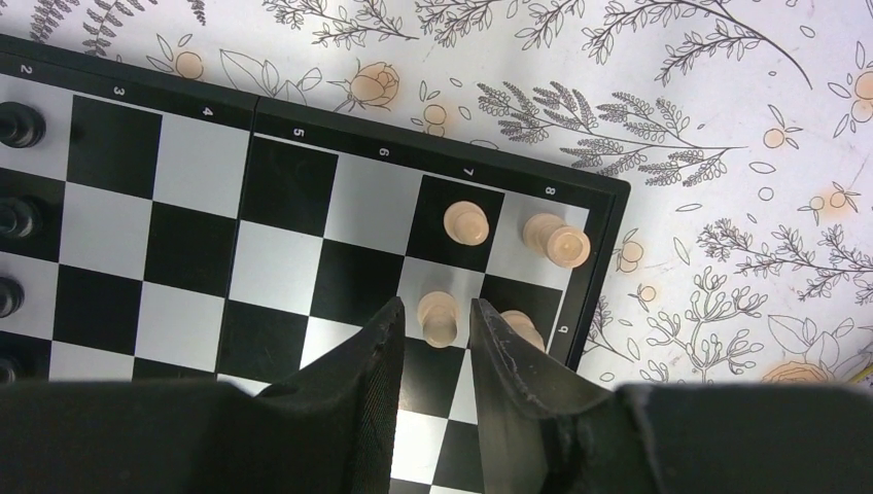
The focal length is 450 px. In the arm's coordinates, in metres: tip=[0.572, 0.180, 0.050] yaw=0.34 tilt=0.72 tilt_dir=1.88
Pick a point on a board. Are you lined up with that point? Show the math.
Board: at (244, 208)
Where the gripper would land, going straight down: (437, 289)
Error right in the image ~ -0.072 m
Error up in the image ~ 0.032 m
Image right, in the arm's axes = (cos(yaw), sin(yaw)) = (cos(0.34), sin(0.34)) = (0.943, 0.333)
Image up, in the arm's axes = (-sin(yaw), cos(yaw)) = (-0.333, 0.943)
Move = error right * image right + error up * image up = -0.072 * (0.943, 0.333) + 0.032 * (-0.333, 0.943) = (-0.079, 0.006) m
New position = tip + move = (0.572, 0.180) + (-0.079, 0.006) = (0.493, 0.186) m
Distance to move = sqrt((-0.079)**2 + 0.006**2) = 0.079 m
Lined up (within 0.02 m)? 0.079 >= 0.02, so no
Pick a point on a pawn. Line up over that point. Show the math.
Pawn: at (556, 239)
Where the gripper would land, going straight down: (437, 289)
Error right in the image ~ 0.037 m
Error up in the image ~ 0.023 m
Image right, in the arm's axes = (cos(yaw), sin(yaw)) = (cos(0.34), sin(0.34)) = (0.943, 0.333)
Image up, in the arm's axes = (-sin(yaw), cos(yaw)) = (-0.333, 0.943)
Move = error right * image right + error up * image up = 0.037 * (0.943, 0.333) + 0.023 * (-0.333, 0.943) = (0.027, 0.034) m
New position = tip + move = (0.572, 0.180) + (0.027, 0.034) = (0.599, 0.214) m
Distance to move = sqrt(0.027**2 + 0.034**2) = 0.043 m
Lined up to begin with (within 0.02 m)? 0.043 >= 0.02, so no
